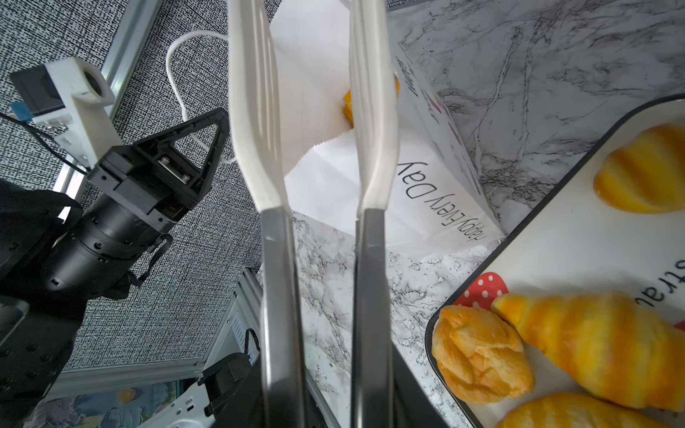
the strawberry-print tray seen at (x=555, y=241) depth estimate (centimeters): 25.6
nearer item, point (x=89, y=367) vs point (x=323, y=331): point (x=323, y=331)
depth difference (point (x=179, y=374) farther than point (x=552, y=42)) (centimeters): 33.2
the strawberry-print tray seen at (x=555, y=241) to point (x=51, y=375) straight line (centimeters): 49.5
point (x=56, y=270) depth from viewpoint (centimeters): 19.7
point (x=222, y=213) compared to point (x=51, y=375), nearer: point (x=51, y=375)
